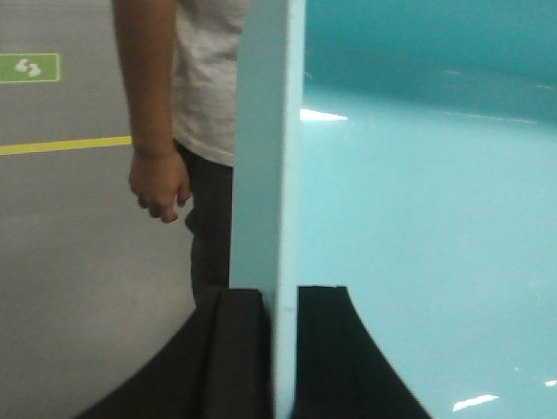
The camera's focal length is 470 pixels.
ok so pixel (385, 230) and pixel (197, 65), which one is further away from the camera in this shot
Tell me briefly. -> Farther: pixel (197, 65)
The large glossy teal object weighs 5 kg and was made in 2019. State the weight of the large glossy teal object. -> The large glossy teal object weighs 5 kg.
Give me the depth of the blue bin at (432, 213). I need it in cm. Tell me briefly. -> 23.4 cm from the camera.
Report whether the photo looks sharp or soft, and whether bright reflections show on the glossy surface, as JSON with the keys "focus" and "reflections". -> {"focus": "soft", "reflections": true}
is pixel (203, 373) nearer to camera compared to pixel (373, 300) -> yes
Is pixel (215, 321) more remote from the camera than pixel (460, 412)? -> no
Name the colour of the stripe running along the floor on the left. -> Yellow
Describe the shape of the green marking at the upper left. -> The green marking is rectangular.
